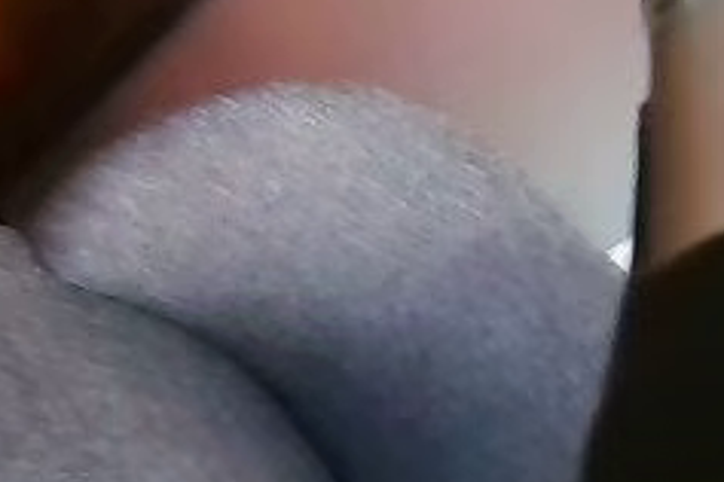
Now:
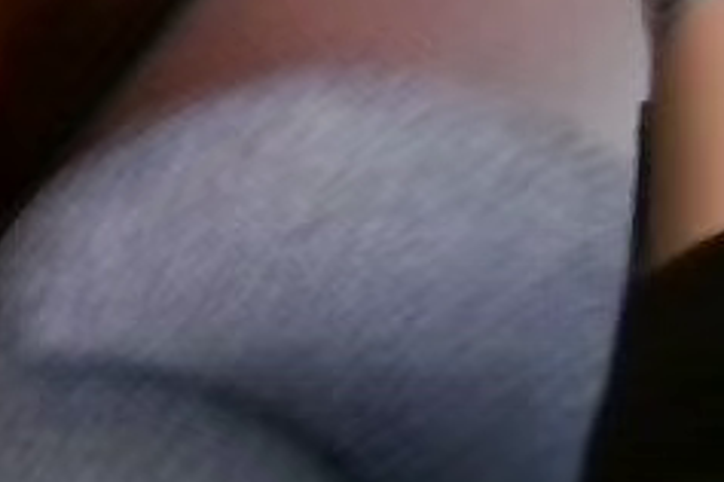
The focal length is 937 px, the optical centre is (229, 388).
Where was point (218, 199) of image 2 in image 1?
[213, 176]
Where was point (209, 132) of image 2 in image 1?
[210, 123]
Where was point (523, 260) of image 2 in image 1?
[448, 243]
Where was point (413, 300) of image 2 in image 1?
[360, 270]
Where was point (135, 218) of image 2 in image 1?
[150, 185]
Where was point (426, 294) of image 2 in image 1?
[370, 265]
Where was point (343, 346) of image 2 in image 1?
[302, 303]
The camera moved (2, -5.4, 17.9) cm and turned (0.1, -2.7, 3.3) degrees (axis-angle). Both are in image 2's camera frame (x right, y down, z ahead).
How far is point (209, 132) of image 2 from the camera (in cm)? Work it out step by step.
Match in image 1: (210, 123)
Lens distortion: small
With the camera's turn undone = (210, 123) rotated by (-0.1, 2.7, -3.3) degrees = (239, 125)
Parallax in x = 239 - 209 = 30 px
Pixels from centre = 239 - 229 = 10 px
Depth = (focal length * move right - pixels from centre * move ahead) / parallax = (937 * 2 - 10 * 17.9) / 30 = (1874 - 179) / 30 = 1695 / 30 = 56.5 cm
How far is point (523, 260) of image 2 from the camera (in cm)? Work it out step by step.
Match in image 1: (448, 243)
Lens distortion: small
With the camera's turn undone = (448, 243) rotated by (-0.1, 2.7, -3.3) degrees = (486, 229)
Parallax in x = 486 - 523 = -37 px
Pixels from centre = 486 - 229 = 257 px
Depth = (focal length * move right - pixels from centre * move ahead) / parallax = (937 * 2 - 257 * 17.9) / (-37) = (1874 - 4600.3) / (-37) = -2726.3 / (-37) = 73.7 cm
